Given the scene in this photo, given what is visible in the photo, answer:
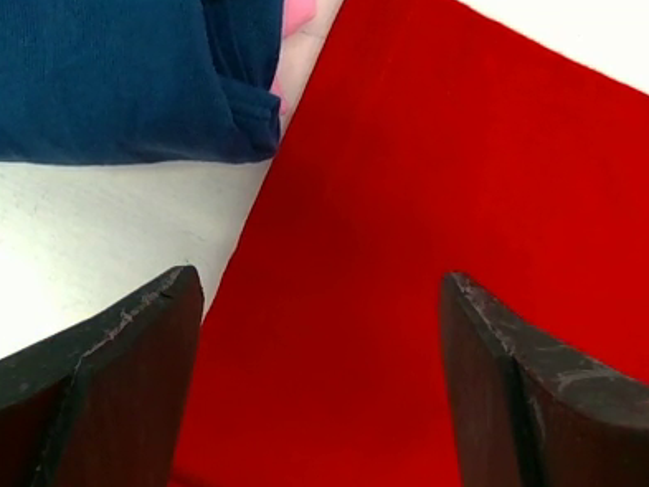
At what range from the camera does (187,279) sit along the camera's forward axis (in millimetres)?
143

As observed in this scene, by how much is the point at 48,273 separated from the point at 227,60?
112mm

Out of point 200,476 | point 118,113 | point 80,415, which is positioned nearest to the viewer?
point 80,415

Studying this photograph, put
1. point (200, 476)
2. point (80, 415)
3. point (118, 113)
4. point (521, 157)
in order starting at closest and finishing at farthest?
point (80, 415) → point (118, 113) → point (521, 157) → point (200, 476)

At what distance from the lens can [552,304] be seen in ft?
0.686

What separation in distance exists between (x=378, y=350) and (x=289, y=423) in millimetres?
40

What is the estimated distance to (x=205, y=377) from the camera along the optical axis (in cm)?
22.8

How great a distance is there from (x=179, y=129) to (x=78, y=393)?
93mm

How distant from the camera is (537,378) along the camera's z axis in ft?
0.274

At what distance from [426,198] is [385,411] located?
0.073 metres

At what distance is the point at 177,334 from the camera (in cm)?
13.4

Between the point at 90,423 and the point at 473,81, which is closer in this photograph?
the point at 90,423

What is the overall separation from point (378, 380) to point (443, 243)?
5.1cm

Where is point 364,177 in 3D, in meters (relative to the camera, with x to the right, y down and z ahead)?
(0.013, -0.022, 0.215)

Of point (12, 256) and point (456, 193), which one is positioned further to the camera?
point (12, 256)

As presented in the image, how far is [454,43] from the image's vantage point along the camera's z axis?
0.678ft

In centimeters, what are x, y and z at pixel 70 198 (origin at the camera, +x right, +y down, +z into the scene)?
(-9.0, -1.6, 23.0)

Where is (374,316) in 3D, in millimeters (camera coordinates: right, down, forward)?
(17, 24, 218)

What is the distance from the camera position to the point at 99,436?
0.093m

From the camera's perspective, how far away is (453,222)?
212 millimetres

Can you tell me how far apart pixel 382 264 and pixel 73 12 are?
0.389ft

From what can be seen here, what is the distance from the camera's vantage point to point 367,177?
21.4 cm

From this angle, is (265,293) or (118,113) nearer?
(118,113)
